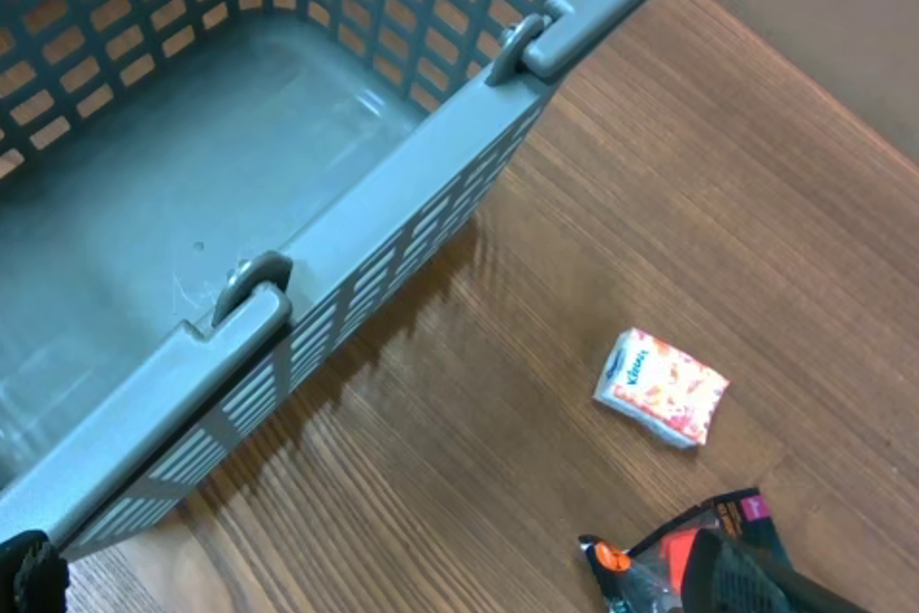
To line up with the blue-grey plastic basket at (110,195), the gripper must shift left.
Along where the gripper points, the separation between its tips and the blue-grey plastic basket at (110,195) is 13.5 in.
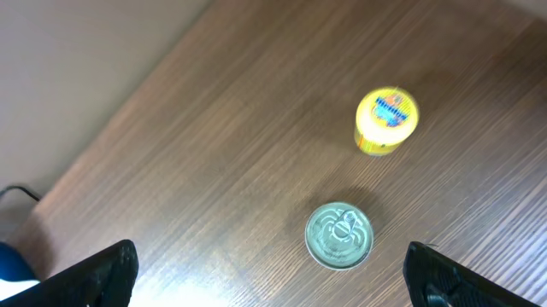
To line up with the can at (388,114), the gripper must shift right.
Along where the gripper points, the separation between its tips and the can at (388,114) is 7.2 in.
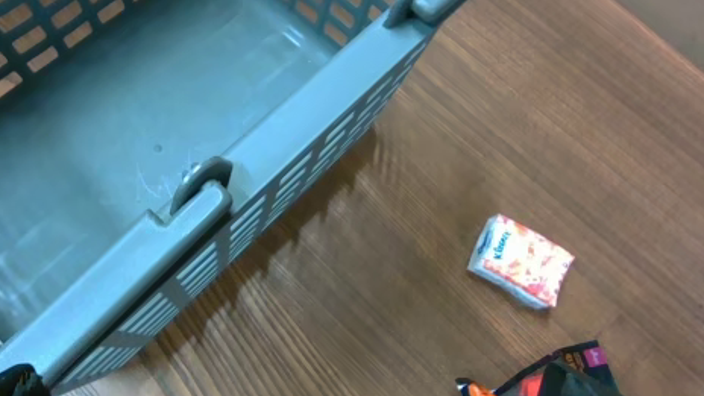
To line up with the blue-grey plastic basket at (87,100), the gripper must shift left.
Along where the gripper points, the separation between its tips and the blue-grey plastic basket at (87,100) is 13.7 in.
